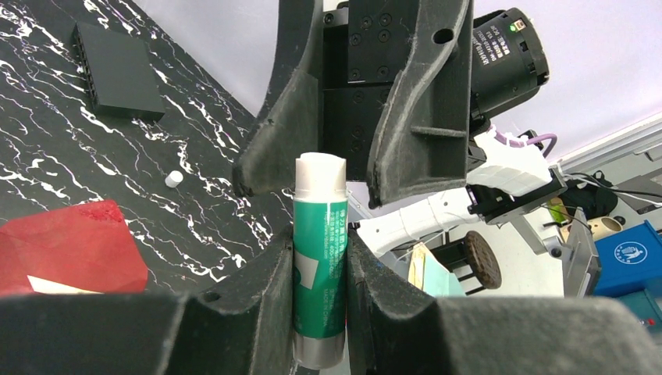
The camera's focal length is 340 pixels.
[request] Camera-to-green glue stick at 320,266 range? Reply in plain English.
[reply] I'd say 11.4 cm.
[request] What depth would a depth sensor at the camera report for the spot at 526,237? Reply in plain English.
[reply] It's roughly 87.1 cm from the lens.
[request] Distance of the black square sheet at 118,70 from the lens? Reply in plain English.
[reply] I'd say 53.9 cm.
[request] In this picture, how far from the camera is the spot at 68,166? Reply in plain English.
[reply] About 44.2 cm.
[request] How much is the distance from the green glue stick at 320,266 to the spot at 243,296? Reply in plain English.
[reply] About 4.2 cm, straight-line.
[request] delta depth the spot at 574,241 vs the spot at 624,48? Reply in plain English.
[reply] It's 28.9 cm deeper.
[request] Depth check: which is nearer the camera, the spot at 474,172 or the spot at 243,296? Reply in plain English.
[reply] Should be the spot at 243,296.
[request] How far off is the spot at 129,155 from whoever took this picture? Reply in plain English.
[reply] The camera is 51.3 cm from the spot at 129,155.
